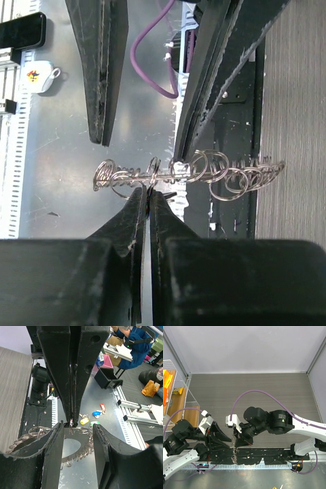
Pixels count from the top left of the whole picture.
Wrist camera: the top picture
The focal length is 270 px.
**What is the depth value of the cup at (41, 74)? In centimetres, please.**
53.1cm.

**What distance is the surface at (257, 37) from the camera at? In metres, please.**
0.088m.

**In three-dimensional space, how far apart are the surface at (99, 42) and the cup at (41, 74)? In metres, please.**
0.518m.

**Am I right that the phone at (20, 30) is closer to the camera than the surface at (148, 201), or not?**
No.

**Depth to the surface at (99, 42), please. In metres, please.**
0.088m.

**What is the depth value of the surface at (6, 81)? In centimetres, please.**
59.8cm.

